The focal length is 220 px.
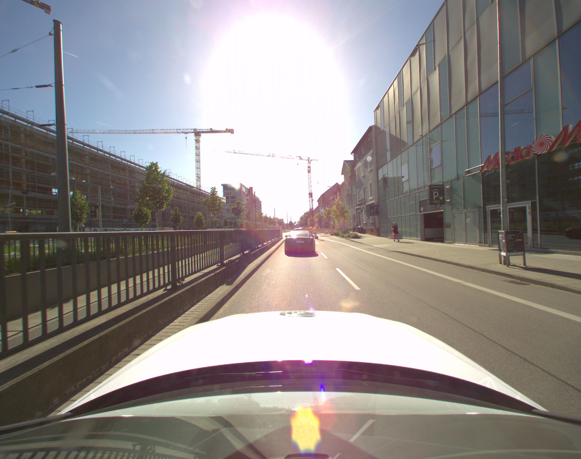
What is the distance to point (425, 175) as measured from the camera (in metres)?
19.0

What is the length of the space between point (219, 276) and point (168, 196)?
1165cm

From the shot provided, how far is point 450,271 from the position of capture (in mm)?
7614

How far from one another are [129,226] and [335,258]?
64306 mm

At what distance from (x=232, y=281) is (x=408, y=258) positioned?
30.2 feet

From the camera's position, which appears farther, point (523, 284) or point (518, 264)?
point (518, 264)

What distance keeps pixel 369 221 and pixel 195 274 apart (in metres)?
32.2

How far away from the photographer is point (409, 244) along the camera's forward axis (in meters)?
17.6

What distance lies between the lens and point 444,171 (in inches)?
653

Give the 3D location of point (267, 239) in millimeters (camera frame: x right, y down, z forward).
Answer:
(-1969, 788, 15765)

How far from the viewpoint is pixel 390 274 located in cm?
725

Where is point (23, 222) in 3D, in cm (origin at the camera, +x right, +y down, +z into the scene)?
(-4418, -86, 3547)

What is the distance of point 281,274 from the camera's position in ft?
24.0

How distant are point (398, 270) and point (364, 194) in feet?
100

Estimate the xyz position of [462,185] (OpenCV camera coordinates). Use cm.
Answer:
(1139, -283, 1471)

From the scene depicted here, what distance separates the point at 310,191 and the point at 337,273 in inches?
2864

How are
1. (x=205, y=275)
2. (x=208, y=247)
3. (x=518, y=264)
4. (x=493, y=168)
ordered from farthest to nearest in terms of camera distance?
1. (x=493, y=168)
2. (x=518, y=264)
3. (x=208, y=247)
4. (x=205, y=275)

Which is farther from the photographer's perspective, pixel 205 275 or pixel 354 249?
pixel 354 249

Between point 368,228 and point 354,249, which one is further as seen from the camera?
point 368,228

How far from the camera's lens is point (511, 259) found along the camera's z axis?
869 cm

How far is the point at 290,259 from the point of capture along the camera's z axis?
10.9 meters

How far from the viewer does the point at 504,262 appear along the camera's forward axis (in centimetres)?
792

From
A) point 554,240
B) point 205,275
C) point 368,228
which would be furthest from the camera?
point 368,228
